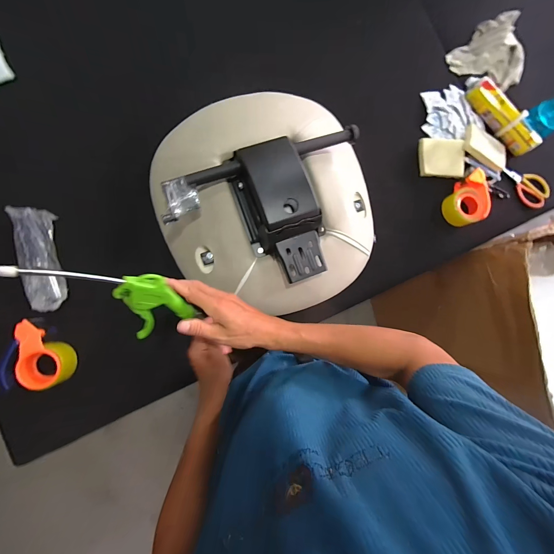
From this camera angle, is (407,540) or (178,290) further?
(178,290)

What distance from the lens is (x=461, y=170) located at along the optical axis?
74.5 cm

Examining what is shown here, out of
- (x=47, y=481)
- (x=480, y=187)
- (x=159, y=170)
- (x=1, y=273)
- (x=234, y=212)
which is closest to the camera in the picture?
(x=1, y=273)

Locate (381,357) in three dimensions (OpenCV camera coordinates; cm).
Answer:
(15.0, 11.6, 37.9)

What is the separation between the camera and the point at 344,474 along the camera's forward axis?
0.236 meters

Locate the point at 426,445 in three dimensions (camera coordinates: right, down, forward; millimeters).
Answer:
(132, 149, 232)

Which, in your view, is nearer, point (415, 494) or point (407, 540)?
point (407, 540)

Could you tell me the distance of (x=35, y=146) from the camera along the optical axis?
0.939 m

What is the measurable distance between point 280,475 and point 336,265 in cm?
45.0

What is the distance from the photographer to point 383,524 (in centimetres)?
19.1

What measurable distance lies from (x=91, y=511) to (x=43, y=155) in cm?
171.2

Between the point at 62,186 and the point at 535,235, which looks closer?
the point at 535,235

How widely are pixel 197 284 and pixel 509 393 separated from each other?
2.799 feet

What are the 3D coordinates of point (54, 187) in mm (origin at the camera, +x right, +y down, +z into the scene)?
(-865, -346, 1023)

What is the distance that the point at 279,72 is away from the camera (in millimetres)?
2007

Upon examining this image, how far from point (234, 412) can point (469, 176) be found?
856mm

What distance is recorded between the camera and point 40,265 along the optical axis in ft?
1.863

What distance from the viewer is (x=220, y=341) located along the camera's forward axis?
1.253 ft

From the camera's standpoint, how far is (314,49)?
1.707m

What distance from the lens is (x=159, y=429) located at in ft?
5.228

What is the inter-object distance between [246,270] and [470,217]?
2.098ft

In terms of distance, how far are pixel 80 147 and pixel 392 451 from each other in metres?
1.529

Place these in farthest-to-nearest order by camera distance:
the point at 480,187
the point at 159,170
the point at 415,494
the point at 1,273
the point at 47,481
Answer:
the point at 47,481 → the point at 480,187 → the point at 159,170 → the point at 1,273 → the point at 415,494
